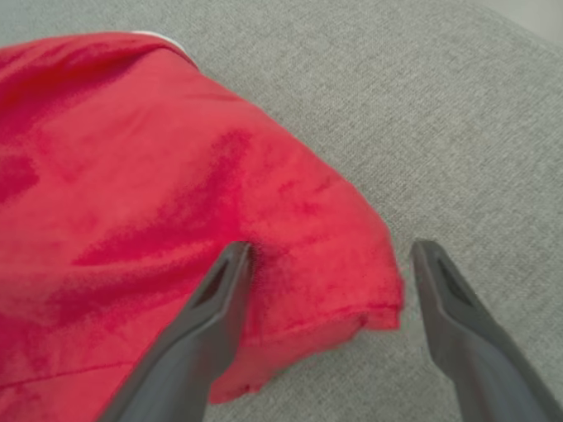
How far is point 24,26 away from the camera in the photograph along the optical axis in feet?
0.602

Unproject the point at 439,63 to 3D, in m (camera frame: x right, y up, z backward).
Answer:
(0.058, 0.054, -0.146)

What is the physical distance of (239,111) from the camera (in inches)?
5.41

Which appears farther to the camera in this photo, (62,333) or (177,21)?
(177,21)

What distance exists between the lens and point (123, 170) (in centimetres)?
14.3

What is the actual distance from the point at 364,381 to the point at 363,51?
0.117 meters

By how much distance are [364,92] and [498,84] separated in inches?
1.87

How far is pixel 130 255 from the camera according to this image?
136 mm

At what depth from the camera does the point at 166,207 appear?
0.134 meters

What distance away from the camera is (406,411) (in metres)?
0.112

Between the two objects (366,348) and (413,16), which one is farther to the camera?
(413,16)

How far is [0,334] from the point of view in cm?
13.6

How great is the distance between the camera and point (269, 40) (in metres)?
0.162

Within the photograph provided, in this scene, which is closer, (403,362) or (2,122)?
(403,362)

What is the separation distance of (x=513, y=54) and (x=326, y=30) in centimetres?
7.0

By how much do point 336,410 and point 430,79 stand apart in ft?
0.382

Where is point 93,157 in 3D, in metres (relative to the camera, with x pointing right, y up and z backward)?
(-0.066, 0.019, -0.149)

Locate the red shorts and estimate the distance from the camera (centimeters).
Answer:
(35, 238), 14.4 centimeters
